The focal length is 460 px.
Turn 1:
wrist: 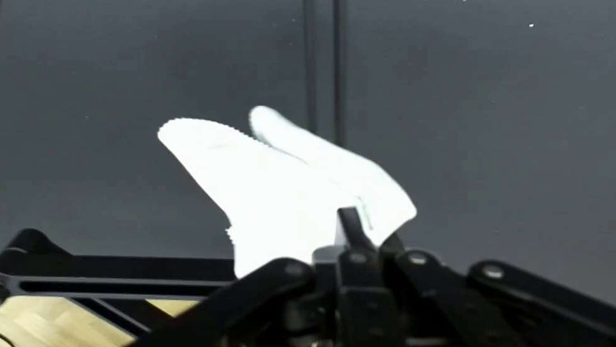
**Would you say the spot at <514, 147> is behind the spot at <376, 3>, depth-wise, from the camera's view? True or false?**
True.

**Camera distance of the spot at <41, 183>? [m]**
Its depth is about 0.481 metres.

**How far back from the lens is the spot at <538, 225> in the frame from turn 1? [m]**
0.536 metres from the camera.

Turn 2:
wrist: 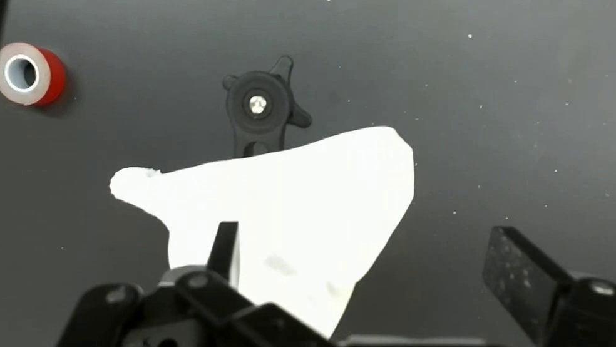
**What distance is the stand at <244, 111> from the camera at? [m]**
About 0.411 metres from the camera.

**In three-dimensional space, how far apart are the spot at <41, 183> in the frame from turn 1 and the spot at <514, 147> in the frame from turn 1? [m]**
They're about 0.503 metres apart.

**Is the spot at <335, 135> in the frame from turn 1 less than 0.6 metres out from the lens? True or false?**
True.

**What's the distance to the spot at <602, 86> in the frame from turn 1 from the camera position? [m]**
The spot at <602, 86> in the frame from turn 1 sits about 0.468 metres away.

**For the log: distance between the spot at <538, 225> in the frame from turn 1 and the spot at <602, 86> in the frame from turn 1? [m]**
About 0.161 metres.

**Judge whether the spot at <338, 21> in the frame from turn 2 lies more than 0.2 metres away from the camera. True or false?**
True.

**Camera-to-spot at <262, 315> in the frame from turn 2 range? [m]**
0.093 metres or so.

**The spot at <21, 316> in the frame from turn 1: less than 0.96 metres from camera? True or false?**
False.

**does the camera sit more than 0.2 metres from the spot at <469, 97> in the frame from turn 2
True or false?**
True.

